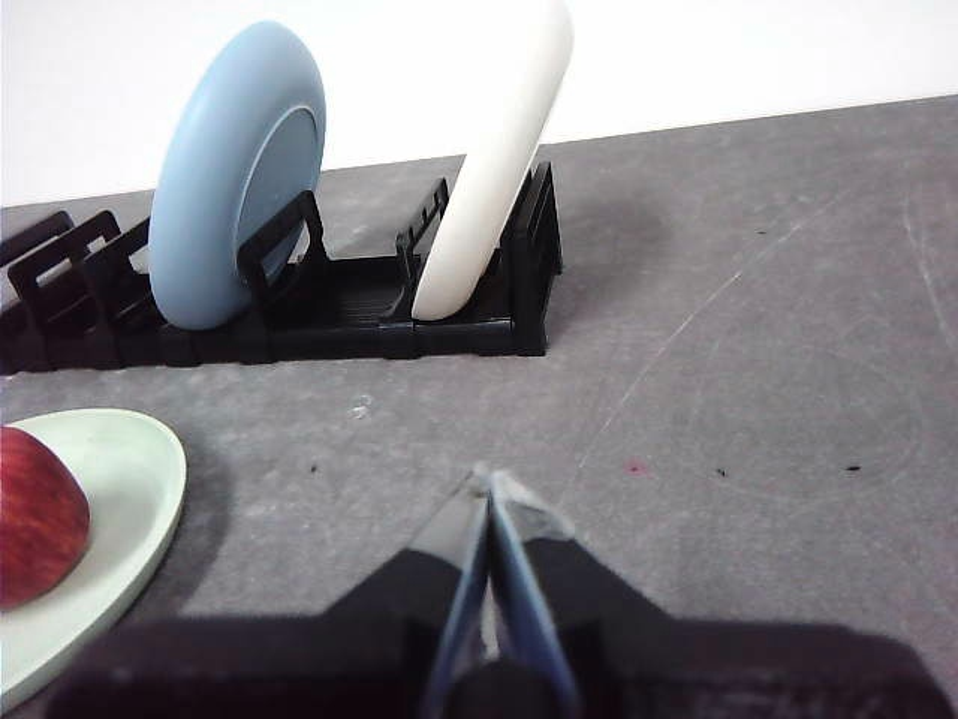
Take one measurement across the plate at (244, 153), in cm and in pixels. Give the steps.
Actual size ~ 18.0 cm
Edge pixels: (164, 318), (302, 43)
Size in the image = sqrt((302 - 164)**2 + (318 - 43)**2) = 308 px
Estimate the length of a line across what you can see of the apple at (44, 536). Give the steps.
Actual size ~ 6.1 cm
Edge pixels: (44, 445), (44, 592)
Size in the image = 592 - 445 = 147 px
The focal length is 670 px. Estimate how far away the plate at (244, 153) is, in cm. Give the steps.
Depth = focal length * actual size / size in the image = 670 * 18.0 / 308 = 39.2 cm
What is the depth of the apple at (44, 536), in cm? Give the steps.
Depth = focal length * actual size / size in the image = 670 * 6.1 / 147 = 27.8 cm
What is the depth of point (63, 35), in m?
0.75
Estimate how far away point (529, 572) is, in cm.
9.0
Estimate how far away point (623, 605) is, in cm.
8.2
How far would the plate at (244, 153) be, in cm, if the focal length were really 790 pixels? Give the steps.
Depth = focal length * actual size / size in the image = 790 * 18.0 / 308 = 46.2 cm
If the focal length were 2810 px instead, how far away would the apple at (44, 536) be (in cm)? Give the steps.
Depth = focal length * actual size / size in the image = 2810 * 6.1 / 147 = 116.6 cm
